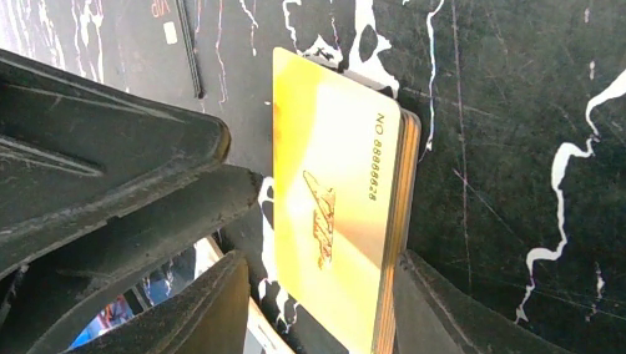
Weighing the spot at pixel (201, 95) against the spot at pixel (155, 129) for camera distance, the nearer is the spot at pixel (155, 129).
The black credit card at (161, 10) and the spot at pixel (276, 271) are 12.3 centimetres apart.
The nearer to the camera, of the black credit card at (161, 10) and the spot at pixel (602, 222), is the spot at pixel (602, 222).
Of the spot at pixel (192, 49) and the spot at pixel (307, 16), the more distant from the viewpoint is the spot at pixel (192, 49).
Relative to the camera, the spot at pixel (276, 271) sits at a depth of 21.0 centimetres.
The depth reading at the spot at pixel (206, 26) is 20.9 centimetres.
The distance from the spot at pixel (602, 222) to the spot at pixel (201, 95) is 17.1 centimetres.
